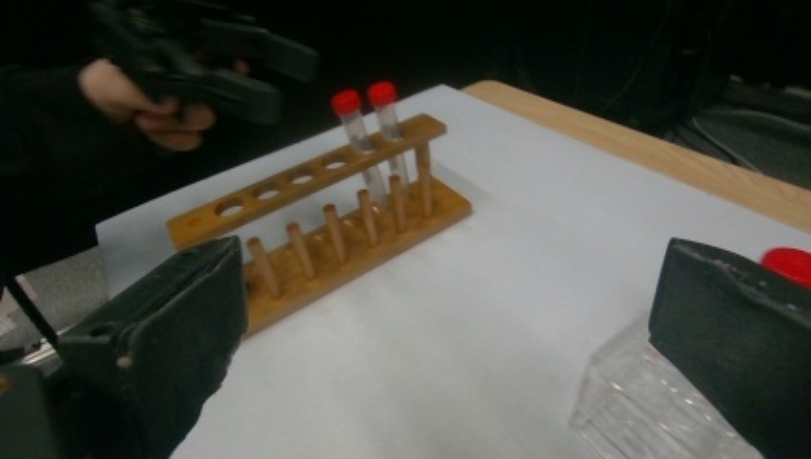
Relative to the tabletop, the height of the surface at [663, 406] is 7 centimetres.
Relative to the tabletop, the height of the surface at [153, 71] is 19 centimetres.
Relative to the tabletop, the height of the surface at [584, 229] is 0 centimetres.
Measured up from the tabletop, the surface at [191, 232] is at 9 centimetres.
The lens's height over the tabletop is 26 centimetres.
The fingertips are 18 centimetres off the tabletop.
